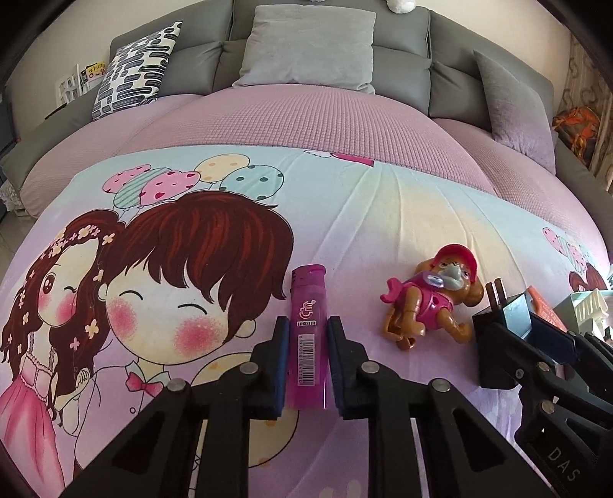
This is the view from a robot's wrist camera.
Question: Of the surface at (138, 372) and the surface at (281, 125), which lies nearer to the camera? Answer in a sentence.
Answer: Of the surface at (138, 372) and the surface at (281, 125), the camera is closer to the surface at (138, 372).

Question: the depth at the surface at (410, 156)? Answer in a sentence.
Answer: The picture puts the surface at (410, 156) at a depth of 297 mm.

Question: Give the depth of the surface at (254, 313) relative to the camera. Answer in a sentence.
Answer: Along the camera's viewing axis, the surface at (254, 313) is 128 mm out.

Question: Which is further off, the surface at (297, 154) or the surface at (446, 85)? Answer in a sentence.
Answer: Measured from the camera, the farther of the surface at (297, 154) and the surface at (446, 85) is the surface at (446, 85).

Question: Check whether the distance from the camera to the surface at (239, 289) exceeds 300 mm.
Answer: No.

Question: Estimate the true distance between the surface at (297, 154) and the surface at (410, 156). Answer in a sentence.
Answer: The actual distance between the surface at (297, 154) and the surface at (410, 156) is close to 176 mm.

